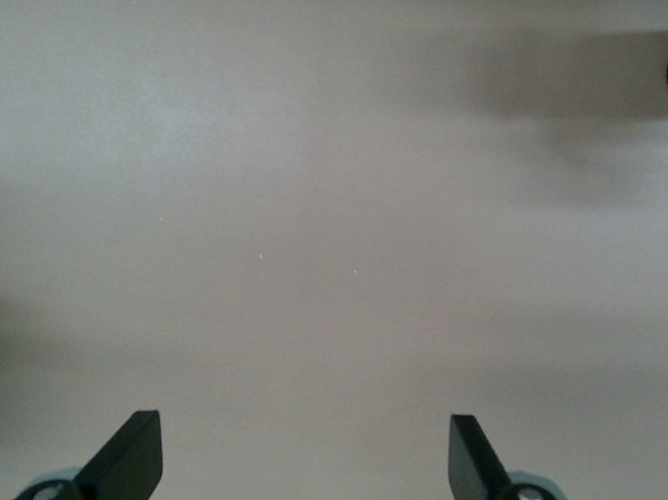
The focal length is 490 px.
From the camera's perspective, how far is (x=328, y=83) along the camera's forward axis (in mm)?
570

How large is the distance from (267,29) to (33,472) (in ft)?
2.134

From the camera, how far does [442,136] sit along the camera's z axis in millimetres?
568

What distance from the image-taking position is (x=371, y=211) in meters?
0.585

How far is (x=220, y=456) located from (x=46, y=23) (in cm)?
57.5

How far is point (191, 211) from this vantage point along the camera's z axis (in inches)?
23.64

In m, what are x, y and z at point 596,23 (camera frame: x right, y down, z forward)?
(0.294, -0.255, 0.540)

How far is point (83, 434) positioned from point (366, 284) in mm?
425

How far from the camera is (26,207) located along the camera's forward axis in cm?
61.5

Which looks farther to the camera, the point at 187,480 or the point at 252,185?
the point at 187,480

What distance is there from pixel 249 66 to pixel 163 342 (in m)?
0.355

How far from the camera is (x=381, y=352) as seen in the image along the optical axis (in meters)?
0.607

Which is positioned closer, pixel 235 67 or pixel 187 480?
pixel 235 67

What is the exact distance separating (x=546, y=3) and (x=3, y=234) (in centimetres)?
70.9

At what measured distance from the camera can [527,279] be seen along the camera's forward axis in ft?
1.911

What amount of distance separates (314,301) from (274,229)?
100mm

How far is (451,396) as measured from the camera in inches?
23.91

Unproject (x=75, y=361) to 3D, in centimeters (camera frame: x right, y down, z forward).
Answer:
(-33.4, 14.4, 63.7)

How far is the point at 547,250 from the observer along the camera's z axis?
0.576 m

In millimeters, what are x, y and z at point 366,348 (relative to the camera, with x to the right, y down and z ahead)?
(40, 121, 607)

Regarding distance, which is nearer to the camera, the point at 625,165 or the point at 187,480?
the point at 625,165
